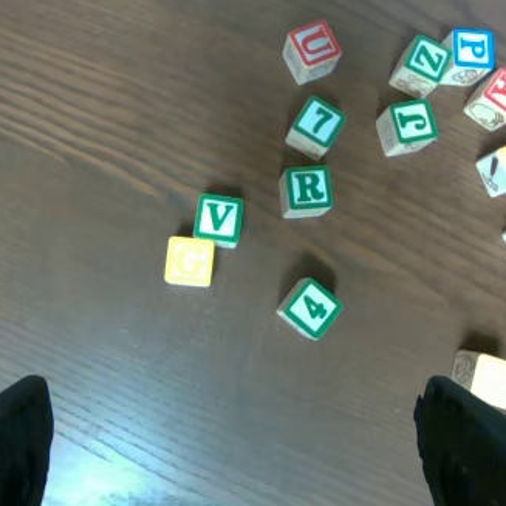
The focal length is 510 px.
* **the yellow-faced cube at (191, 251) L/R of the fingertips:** Left.
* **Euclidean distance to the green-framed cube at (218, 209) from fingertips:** 0.247 meters.
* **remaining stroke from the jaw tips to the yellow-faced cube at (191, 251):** 0.221 meters.
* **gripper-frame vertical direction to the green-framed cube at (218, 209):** Down.
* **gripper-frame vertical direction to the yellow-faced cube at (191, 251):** Down.
